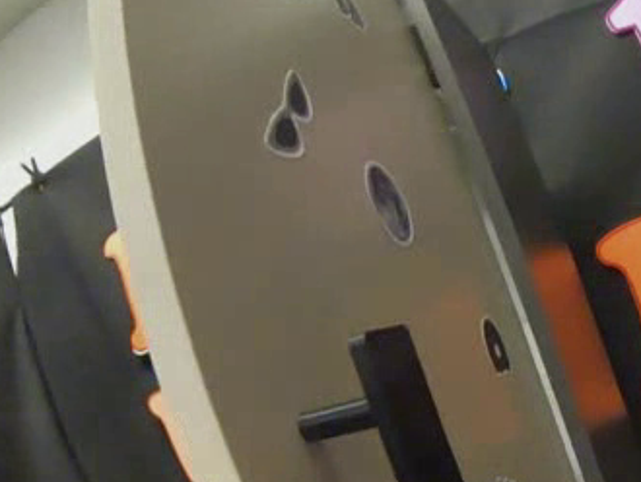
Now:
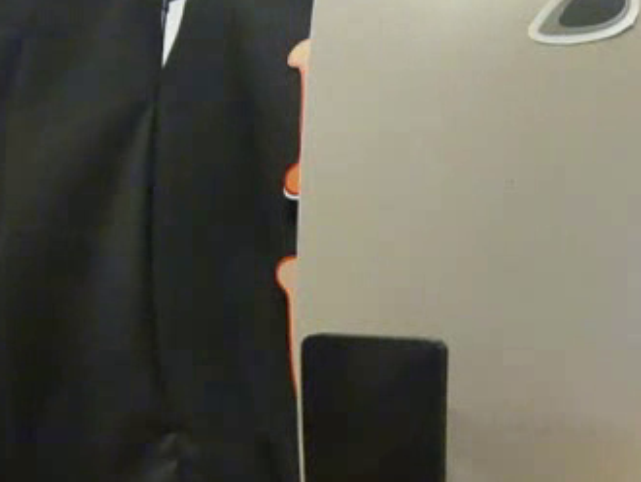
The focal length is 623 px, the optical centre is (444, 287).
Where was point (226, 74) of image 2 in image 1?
[64, 265]
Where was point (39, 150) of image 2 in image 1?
out of view
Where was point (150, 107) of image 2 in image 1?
[19, 307]
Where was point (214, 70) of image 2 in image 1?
[54, 263]
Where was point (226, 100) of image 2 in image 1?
[71, 286]
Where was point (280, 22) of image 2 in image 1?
[90, 223]
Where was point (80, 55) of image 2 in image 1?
out of view
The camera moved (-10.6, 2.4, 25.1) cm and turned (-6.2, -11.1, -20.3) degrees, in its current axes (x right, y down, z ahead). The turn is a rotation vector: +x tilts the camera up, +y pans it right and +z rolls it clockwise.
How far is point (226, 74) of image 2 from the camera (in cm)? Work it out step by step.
Same point in image 1: (64, 265)
Lens distortion: too large to triangulate
Depth by eye ≈ 87.4 cm
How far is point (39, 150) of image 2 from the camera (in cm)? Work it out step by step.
Same point in image 1: out of view, so can't triangulate
Depth by eye ≈ 89.8 cm
